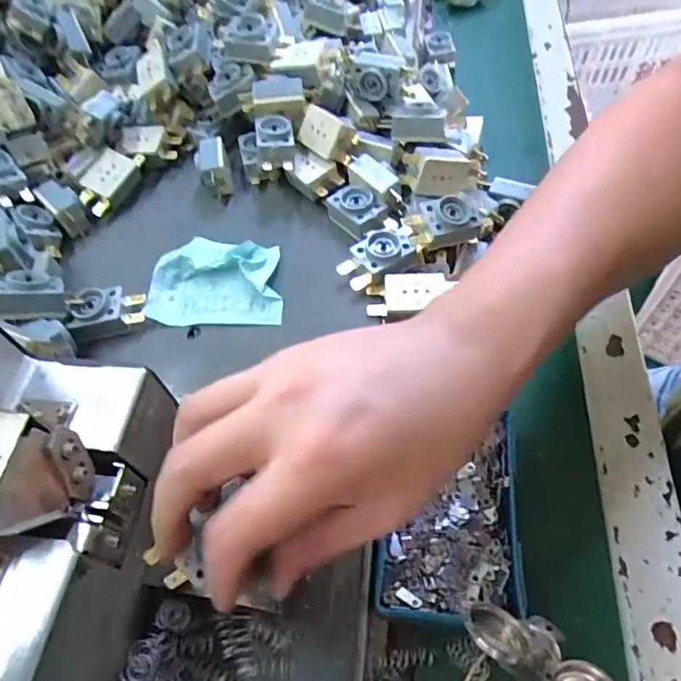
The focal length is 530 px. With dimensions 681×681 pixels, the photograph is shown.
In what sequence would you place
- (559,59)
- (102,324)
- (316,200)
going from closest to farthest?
(102,324) < (316,200) < (559,59)

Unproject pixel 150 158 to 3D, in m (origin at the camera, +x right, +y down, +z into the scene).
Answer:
(-0.150, -0.143, 0.414)

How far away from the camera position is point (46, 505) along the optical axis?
196 millimetres

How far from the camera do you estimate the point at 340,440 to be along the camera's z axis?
0.175 meters

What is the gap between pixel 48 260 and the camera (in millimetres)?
361

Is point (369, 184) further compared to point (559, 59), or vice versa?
point (559, 59)

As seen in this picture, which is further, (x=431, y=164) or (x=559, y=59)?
(x=559, y=59)

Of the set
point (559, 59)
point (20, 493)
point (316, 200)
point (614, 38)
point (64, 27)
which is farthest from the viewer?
point (614, 38)

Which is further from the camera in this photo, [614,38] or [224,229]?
[614,38]

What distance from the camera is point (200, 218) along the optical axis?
1.313ft

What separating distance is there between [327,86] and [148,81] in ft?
0.458

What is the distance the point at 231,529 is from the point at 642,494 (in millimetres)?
238

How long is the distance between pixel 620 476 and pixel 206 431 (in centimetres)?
23.9

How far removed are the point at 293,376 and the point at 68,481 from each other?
0.096m

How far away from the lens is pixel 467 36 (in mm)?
607

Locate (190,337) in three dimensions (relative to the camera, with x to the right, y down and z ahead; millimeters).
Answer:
(-97, -2, 339)

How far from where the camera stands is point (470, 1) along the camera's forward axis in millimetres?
598

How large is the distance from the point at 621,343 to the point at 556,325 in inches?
6.34

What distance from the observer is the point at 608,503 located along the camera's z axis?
292 millimetres

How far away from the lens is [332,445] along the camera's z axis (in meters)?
0.175

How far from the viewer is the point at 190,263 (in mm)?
354

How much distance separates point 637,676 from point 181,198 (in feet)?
1.351

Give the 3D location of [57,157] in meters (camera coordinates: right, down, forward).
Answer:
(-0.225, -0.145, 0.419)
